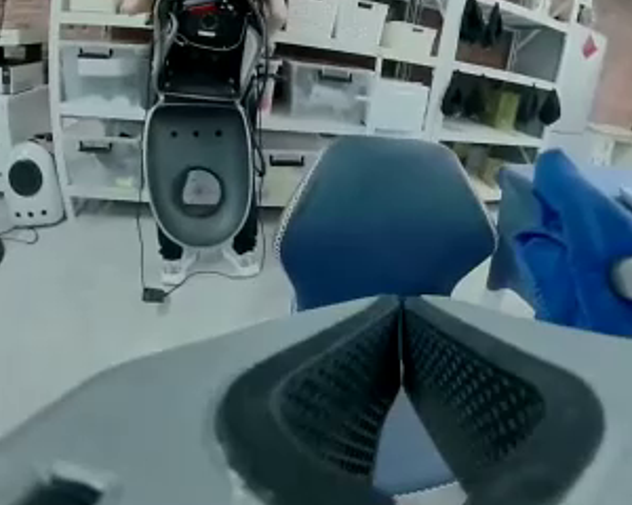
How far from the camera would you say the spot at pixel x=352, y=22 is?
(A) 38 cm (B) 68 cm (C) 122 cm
C

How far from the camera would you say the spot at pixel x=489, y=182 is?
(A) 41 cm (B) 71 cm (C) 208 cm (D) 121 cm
C

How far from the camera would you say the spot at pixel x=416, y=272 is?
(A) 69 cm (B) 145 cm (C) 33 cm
A

